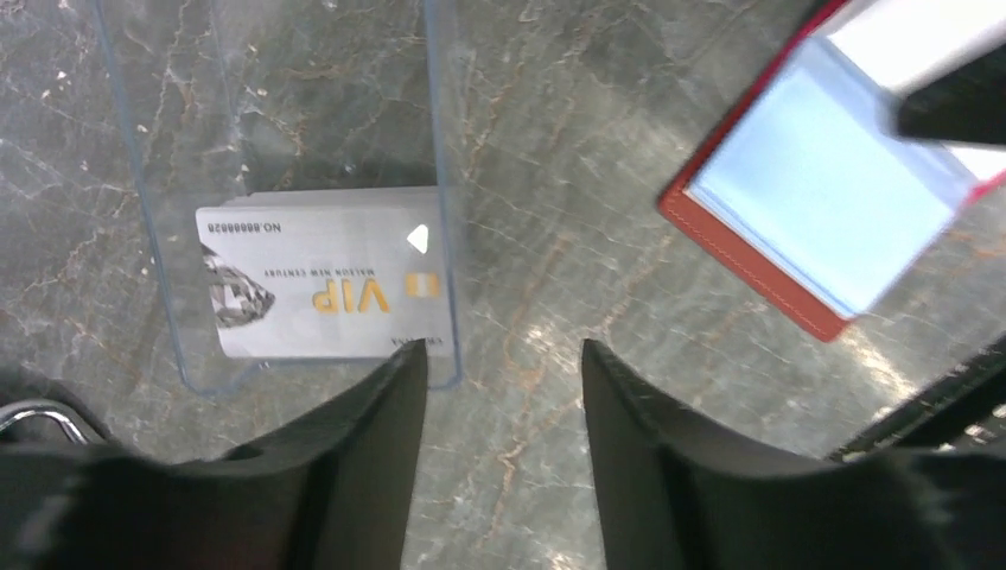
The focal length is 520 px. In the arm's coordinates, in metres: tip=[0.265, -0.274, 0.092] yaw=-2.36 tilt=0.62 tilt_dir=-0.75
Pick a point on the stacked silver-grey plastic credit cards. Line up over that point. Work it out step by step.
Stacked silver-grey plastic credit cards: at (326, 289)
Going straight down, the gripper lands at: (510, 282)
Gap right in the image: about -0.063 m
Gap up in the image: about 0.009 m
Image right, in the arm's axes = (cos(yaw), sin(yaw)) = (cos(-2.36), sin(-2.36)) = (-0.710, -0.704)
Image up, in the arm's axes = (-sin(yaw), cos(yaw)) = (0.704, -0.710)
Move = gap right * image right + gap up * image up = -0.063 * (-0.710, -0.704) + 0.009 * (0.704, -0.710) = (0.051, 0.038) m
New position = tip + move = (0.265, -0.274) + (0.051, 0.038) = (0.316, -0.236) m
Length of the move = sqrt(0.051^2 + 0.038^2) = 0.064 m
Lined up before moving (within 0.02 m)? 0.064 >= 0.02, so no
